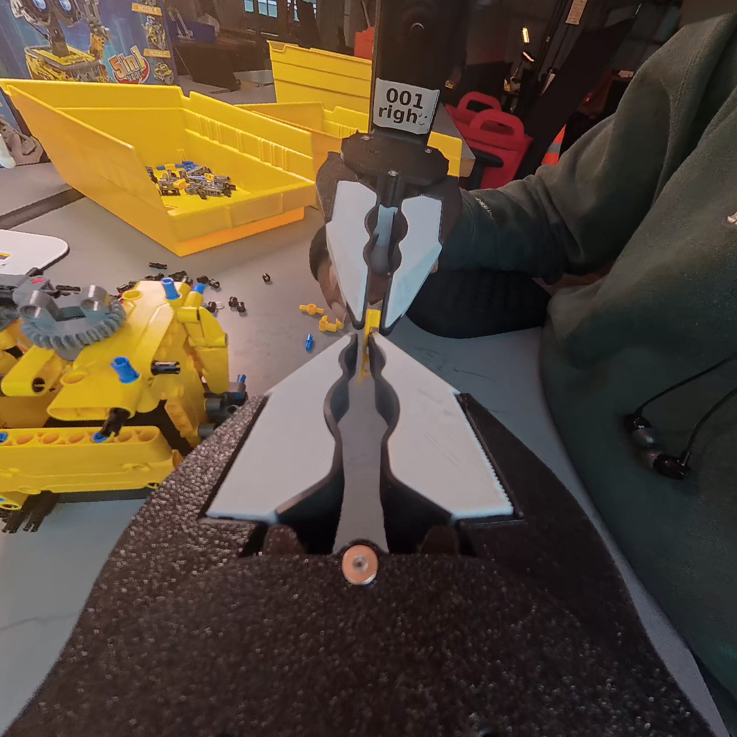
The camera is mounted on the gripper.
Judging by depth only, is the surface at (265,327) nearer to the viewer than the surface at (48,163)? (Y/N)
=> Y
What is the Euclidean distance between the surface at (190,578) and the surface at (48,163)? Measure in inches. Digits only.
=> 27.1
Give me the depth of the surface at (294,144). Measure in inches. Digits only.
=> 15.7
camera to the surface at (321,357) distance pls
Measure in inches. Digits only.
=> 4.6
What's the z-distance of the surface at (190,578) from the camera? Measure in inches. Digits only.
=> 2.1
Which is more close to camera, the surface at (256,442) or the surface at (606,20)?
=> surface at (256,442)
